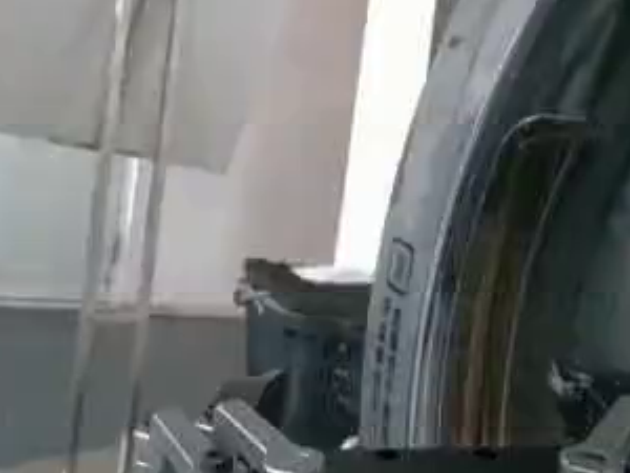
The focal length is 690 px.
Of the spot at <11, 209> and the spot at <192, 38>, the camera is farther from the spot at <11, 209>.
When the spot at <32, 278> and the spot at <202, 120> are compared by distance to the camera, the closer is the spot at <202, 120>.
Measured from the camera, the spot at <110, 55> is 4.4 feet away.
In the depth comparison of the spot at <202, 40> and the spot at <66, 228>, the closer one is the spot at <202, 40>.
The real-world distance between the spot at <110, 55> and the spot at <32, 278> is approximately 6.4 feet.
